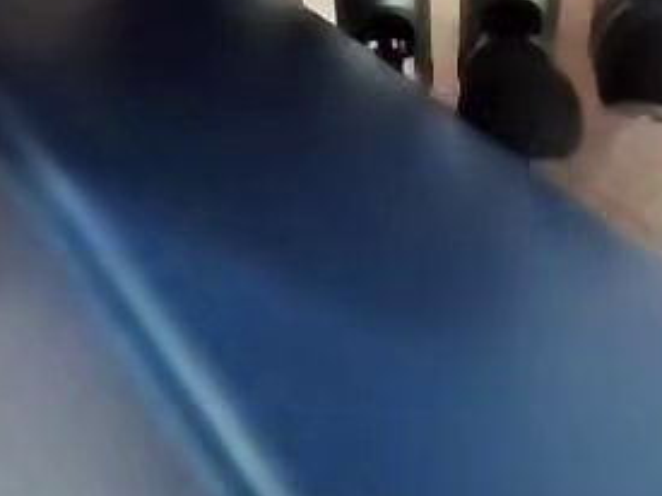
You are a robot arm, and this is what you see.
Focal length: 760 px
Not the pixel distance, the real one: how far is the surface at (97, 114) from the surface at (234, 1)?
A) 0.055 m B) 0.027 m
B) 0.027 m
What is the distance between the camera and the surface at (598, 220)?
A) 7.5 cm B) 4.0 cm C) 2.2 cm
A) 7.5 cm
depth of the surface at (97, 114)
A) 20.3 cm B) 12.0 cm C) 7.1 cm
C) 7.1 cm
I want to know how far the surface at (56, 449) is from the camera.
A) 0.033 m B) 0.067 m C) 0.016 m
B) 0.067 m
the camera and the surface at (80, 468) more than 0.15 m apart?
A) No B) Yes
A) No
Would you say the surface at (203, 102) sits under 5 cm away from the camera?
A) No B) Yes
A) No
